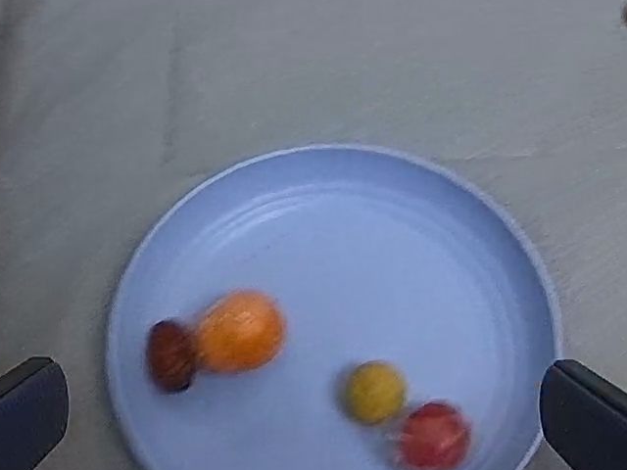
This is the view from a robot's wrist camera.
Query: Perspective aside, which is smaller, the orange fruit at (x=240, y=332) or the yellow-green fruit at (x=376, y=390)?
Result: The yellow-green fruit.
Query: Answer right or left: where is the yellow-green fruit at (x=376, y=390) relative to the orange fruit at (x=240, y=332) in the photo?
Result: Right.
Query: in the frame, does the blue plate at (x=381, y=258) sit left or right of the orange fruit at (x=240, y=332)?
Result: Right.
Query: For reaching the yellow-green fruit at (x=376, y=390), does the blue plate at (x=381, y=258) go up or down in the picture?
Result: Down.
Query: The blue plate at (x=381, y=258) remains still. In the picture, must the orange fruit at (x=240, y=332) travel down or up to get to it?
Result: Up.
